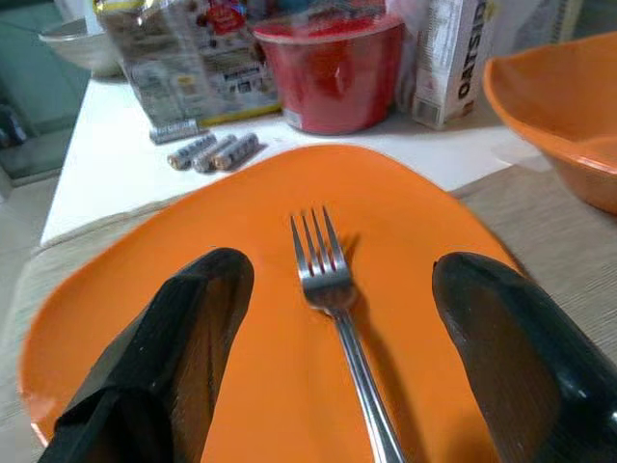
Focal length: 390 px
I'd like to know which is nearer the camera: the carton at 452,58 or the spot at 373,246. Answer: The closer one is the spot at 373,246.
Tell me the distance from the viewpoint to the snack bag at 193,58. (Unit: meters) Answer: Roughly 0.331 meters.
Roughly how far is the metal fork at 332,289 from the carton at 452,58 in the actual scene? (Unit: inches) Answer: Best guess: 7.6 inches.
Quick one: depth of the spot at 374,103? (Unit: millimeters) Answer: Estimated at 317 millimeters.
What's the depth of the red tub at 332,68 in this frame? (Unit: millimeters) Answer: It's roughly 288 millimeters from the lens.
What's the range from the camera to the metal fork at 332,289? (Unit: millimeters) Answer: Approximately 185 millimeters.
